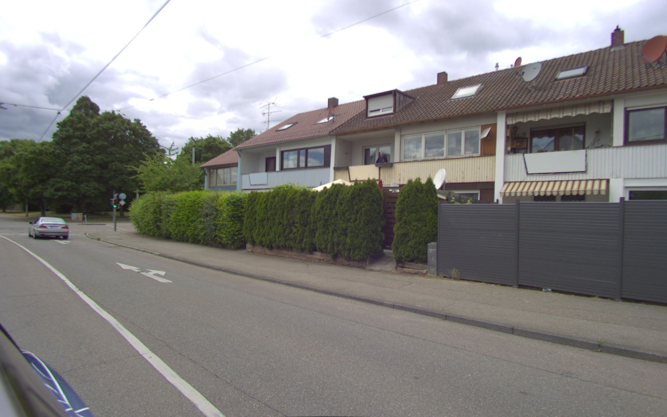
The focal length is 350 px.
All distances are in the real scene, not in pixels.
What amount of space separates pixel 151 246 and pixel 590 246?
1812cm

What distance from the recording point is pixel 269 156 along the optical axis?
26.3 meters

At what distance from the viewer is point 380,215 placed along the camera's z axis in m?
10.6

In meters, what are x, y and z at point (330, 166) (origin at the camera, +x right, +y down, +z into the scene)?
(0.11, -2.31, 20.12)

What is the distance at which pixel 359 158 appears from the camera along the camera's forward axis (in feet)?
68.8

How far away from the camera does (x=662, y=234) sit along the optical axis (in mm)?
6173

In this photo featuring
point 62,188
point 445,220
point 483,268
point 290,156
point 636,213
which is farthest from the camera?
point 62,188

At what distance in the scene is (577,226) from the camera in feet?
22.9

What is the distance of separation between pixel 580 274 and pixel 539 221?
4.08 feet

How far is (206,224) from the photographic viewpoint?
16173mm

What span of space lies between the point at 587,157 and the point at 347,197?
30.1ft

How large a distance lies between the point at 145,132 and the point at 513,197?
6007 cm

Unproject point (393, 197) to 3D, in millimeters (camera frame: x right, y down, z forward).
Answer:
(2039, -296, 10896)

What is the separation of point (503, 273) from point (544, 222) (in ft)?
4.61

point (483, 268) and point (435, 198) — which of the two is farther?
point (435, 198)

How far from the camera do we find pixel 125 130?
5430 centimetres

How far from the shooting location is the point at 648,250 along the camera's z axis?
627 cm

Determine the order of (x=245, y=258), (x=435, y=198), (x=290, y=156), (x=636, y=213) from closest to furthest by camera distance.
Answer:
(x=636, y=213), (x=435, y=198), (x=245, y=258), (x=290, y=156)

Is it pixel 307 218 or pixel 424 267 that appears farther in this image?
pixel 307 218

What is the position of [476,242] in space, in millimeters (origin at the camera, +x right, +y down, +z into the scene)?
(3539, 814, 8308)

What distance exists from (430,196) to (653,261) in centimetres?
458

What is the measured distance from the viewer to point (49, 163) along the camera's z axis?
50.0 metres

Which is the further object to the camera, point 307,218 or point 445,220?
point 307,218
